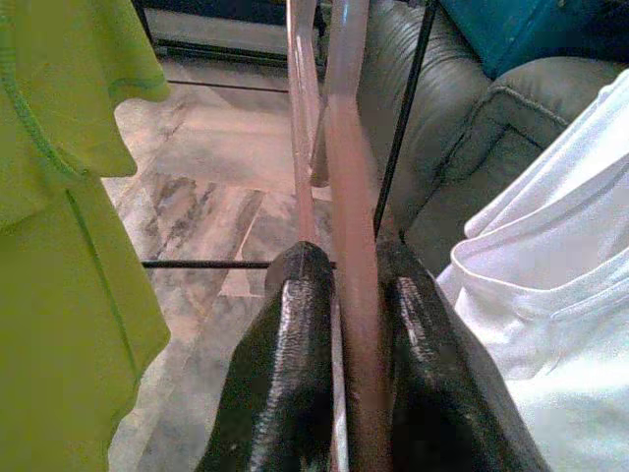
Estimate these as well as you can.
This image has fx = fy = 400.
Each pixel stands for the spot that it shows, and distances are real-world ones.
The spot at pixel [554, 405] and the spot at pixel [543, 229] sit about 12.9 cm from each other.
The straight-line distance between the spot at pixel [529, 231] and the spot at pixel [318, 318] is 29.8 cm.
Checking the spot at pixel [543, 229] against the spot at pixel [554, 405], the one with less depth is the spot at pixel [554, 405].
The z-distance from the camera to the spot at pixel [318, 318] is 6.5 cm.
When the spot at pixel [195, 304] and the spot at pixel [529, 231] are compared by distance to the camera, the closer is the spot at pixel [529, 231].
From the lens, the spot at pixel [409, 279] is about 7.1 cm away.
The spot at pixel [481, 270] appears at a camera distance of 33.7 cm.
